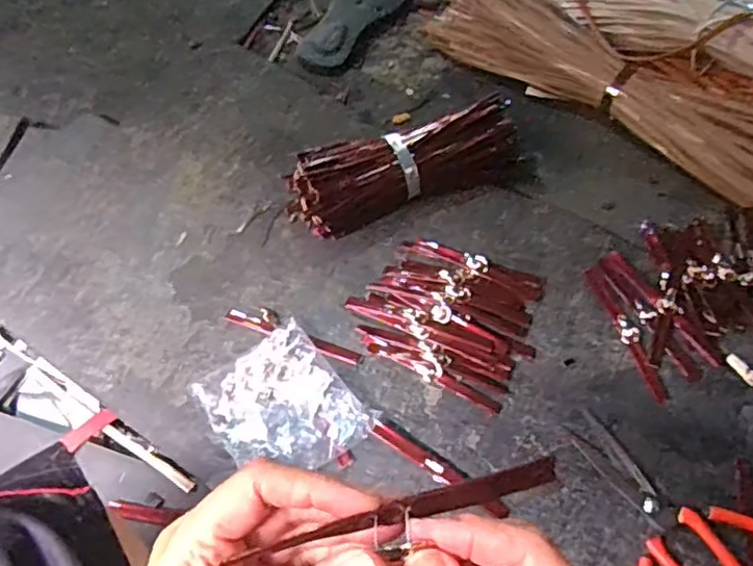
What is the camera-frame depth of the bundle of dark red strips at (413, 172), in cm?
70.6
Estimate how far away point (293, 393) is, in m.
0.591
